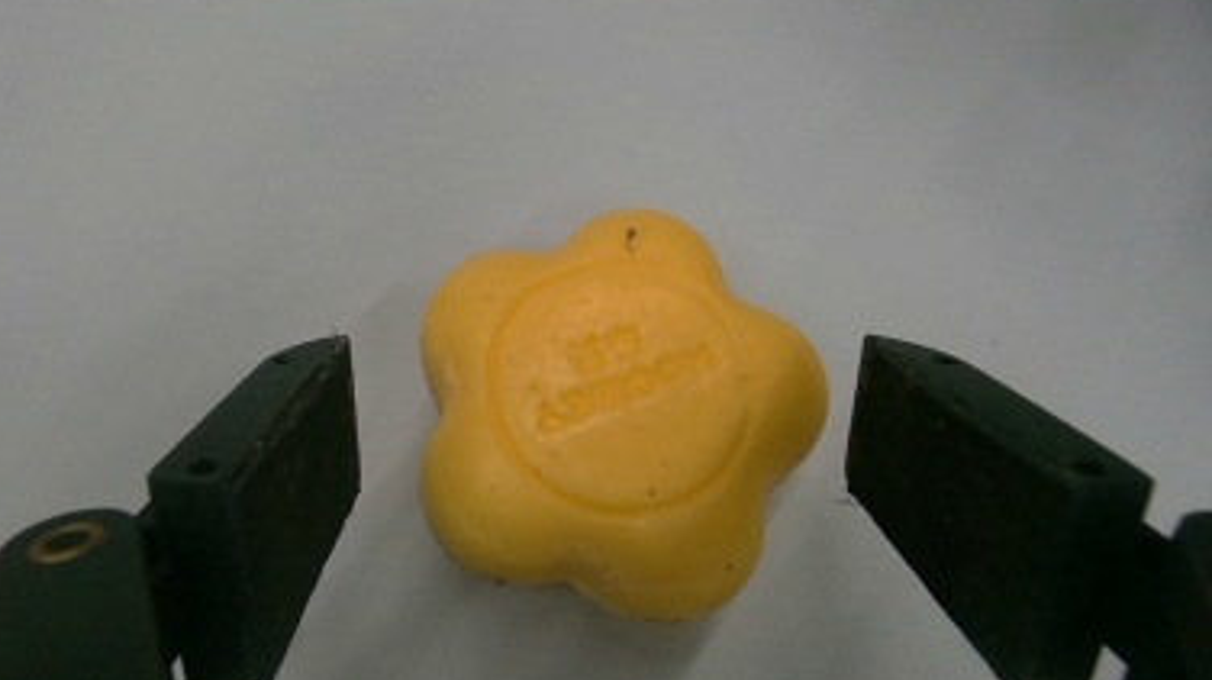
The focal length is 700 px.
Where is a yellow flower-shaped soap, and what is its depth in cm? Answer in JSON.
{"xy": [630, 391], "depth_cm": 9.6}
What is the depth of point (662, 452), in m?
0.09
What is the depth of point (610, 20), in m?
0.17
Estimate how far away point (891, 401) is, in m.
0.09
